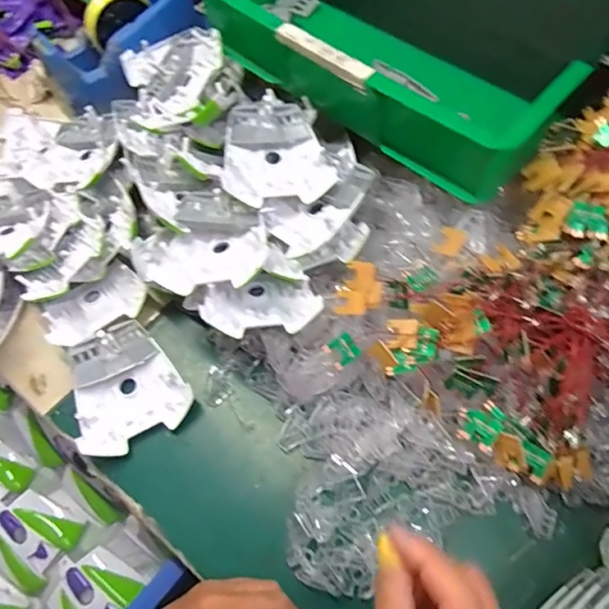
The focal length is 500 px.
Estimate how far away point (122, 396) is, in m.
0.452
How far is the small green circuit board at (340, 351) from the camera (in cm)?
43.4
